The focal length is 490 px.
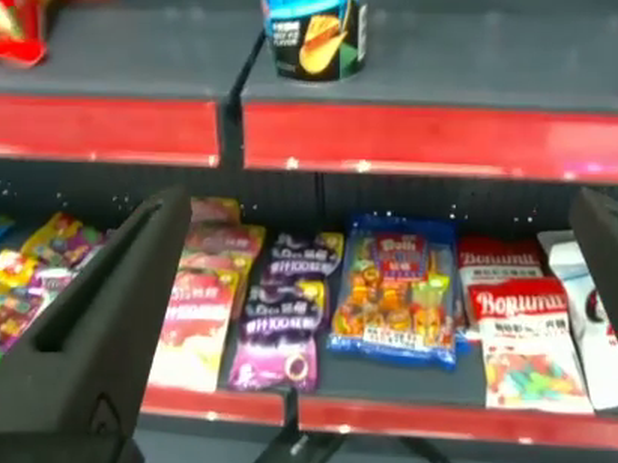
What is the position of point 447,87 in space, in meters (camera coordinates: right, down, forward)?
(0.088, -0.091, 0.303)

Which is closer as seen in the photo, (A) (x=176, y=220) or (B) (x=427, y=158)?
(A) (x=176, y=220)

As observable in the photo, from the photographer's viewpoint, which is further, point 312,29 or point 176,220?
point 312,29

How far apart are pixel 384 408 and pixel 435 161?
385mm

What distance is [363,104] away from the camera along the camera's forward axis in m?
0.298

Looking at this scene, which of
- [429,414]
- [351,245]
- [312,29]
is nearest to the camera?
[312,29]

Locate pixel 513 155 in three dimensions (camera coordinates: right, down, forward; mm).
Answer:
(126, -46, 292)

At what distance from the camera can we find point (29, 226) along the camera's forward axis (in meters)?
0.842

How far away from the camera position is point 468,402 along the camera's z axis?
576 mm

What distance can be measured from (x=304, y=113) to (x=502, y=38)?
6.71 inches

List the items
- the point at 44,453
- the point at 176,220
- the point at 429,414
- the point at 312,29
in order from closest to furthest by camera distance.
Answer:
the point at 44,453 → the point at 176,220 → the point at 312,29 → the point at 429,414

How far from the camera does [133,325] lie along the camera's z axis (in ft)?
0.310

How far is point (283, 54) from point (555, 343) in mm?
491

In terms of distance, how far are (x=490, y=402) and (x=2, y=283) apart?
700mm

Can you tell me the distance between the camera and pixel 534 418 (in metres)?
0.567

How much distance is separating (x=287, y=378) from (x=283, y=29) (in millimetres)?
428

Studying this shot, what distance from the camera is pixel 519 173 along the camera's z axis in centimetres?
29.4

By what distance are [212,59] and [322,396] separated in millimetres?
411

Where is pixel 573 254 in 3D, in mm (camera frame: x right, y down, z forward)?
(363, 33, 646)

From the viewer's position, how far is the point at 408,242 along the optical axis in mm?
707

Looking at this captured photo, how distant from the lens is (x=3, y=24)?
368 mm

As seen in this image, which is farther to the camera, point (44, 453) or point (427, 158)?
point (427, 158)

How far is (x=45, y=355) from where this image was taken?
8.0 cm
